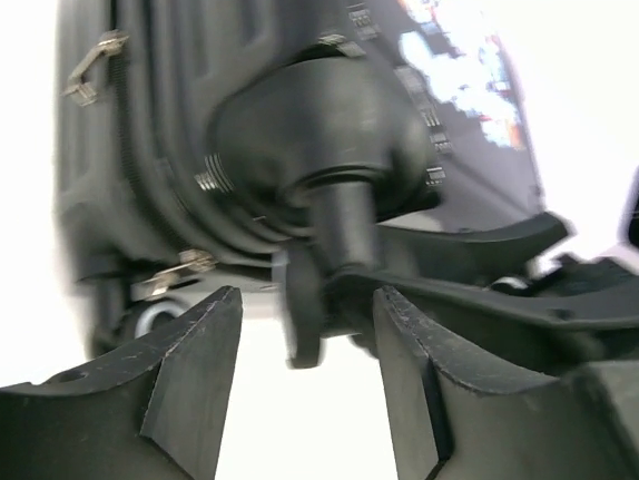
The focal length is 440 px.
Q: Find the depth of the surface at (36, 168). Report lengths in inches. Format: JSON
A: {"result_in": 11.3}
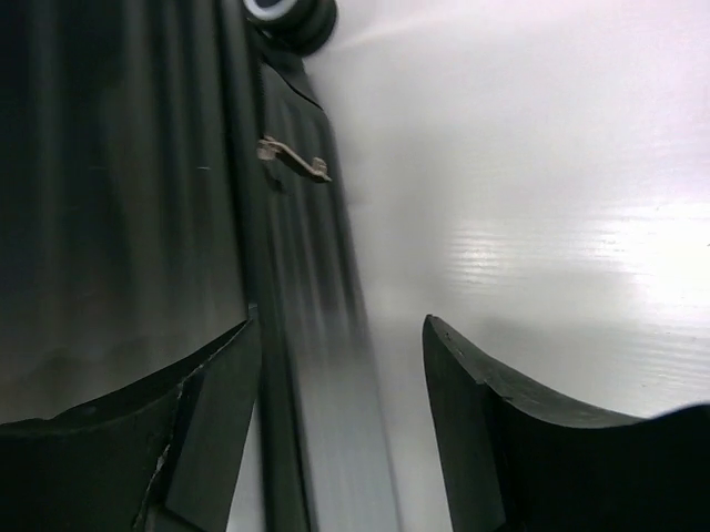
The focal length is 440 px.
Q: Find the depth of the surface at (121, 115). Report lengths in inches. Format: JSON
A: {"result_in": 5.7}
